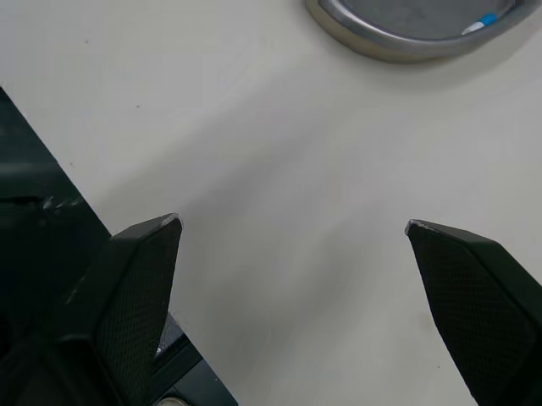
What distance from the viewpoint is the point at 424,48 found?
14.3 cm

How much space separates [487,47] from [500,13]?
22 mm

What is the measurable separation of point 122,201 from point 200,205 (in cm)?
3.3

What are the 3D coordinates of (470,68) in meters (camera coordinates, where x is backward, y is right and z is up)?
(-0.163, 0.101, 0.070)

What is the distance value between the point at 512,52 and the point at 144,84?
18.5 cm

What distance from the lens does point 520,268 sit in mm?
66

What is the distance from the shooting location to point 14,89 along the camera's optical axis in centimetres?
14.2

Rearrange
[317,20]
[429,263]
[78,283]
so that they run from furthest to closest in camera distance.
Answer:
[317,20] > [429,263] > [78,283]

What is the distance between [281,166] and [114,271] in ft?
0.320

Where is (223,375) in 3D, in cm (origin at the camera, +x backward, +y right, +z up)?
(-13.4, -1.9, -7.0)

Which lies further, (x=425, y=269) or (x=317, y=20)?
(x=317, y=20)

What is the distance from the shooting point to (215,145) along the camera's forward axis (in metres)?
0.147

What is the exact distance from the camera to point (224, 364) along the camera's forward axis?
13.5 centimetres

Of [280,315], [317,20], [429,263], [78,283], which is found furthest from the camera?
[317,20]

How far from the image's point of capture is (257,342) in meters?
0.137

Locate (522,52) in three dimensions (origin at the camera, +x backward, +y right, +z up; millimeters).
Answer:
(-167, 132, 80)

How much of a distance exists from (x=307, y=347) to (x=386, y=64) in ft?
0.448

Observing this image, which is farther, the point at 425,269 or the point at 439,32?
the point at 439,32

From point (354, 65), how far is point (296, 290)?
4.33 inches

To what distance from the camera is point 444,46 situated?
14.1 cm

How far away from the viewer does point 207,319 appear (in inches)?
5.34

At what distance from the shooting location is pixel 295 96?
0.505ft
